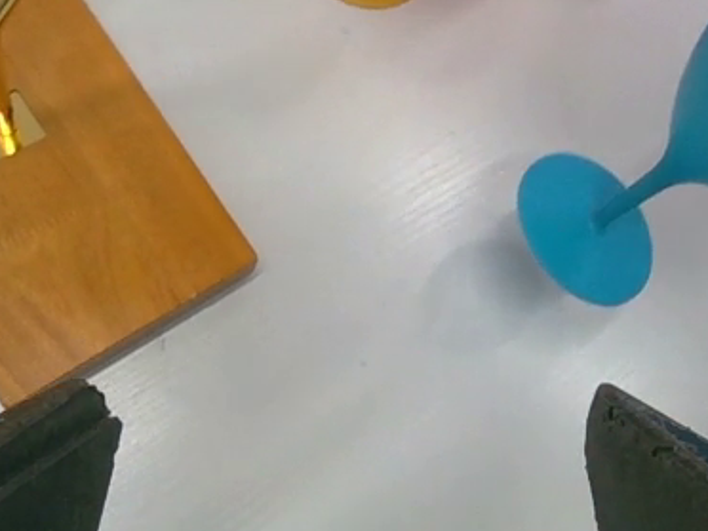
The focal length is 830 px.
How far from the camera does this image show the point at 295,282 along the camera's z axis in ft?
1.272

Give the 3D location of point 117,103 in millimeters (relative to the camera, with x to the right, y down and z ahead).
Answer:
(-105, -71, 371)

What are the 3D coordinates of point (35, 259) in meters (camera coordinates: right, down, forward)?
(-0.131, -0.002, 0.341)

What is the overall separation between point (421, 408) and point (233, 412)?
8.8cm

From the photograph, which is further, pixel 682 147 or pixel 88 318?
pixel 88 318

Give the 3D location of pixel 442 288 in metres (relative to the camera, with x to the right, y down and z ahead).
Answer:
(0.044, 0.012, 0.406)

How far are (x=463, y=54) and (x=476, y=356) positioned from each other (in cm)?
16.7

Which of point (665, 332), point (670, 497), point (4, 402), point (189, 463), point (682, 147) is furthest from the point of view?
point (665, 332)

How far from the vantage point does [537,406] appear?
0.400m

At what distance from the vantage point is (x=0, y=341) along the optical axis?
0.328 m

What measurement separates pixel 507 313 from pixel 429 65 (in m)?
0.139

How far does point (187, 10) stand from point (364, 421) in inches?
8.67

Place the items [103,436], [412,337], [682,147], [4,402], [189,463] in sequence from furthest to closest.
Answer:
[412,337] → [189,463] → [4,402] → [682,147] → [103,436]

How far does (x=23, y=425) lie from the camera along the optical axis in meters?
0.118

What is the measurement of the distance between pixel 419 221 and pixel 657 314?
138 mm

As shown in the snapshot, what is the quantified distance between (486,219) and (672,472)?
328mm

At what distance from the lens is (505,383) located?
0.399 m

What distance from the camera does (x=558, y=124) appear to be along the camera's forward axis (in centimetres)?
45.4

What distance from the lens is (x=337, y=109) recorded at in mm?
422

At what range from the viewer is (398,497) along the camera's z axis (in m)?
0.369

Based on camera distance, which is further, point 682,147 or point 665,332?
point 665,332

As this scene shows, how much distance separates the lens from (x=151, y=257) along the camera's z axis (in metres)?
0.354
